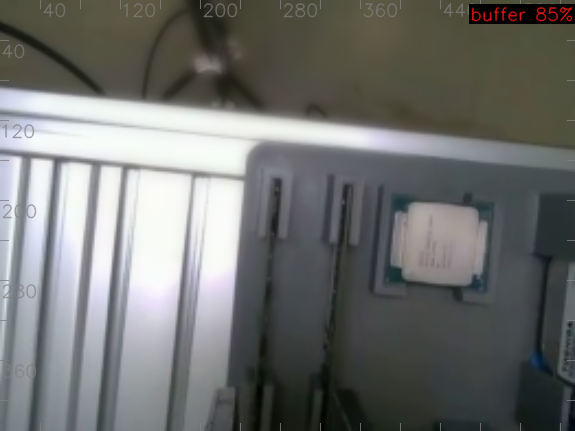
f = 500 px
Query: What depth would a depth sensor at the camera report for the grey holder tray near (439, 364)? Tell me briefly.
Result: Its depth is about 28.3cm.
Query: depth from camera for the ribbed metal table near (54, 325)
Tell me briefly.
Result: I'd estimate 27.5cm.
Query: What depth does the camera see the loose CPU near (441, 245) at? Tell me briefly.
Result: Somewhere near 26.8cm.
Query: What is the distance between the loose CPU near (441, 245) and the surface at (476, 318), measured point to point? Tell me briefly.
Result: My estimate is 5.0cm.
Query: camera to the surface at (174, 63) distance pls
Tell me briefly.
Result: The surface at (174, 63) sits about 110.5cm away.
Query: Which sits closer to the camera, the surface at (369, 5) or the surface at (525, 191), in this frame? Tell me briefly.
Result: Should be the surface at (525, 191).
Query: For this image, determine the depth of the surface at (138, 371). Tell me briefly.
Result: Looks like 28.0cm.
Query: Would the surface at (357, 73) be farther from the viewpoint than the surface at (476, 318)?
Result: yep
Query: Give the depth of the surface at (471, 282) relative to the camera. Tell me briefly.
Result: Close to 27.1cm.
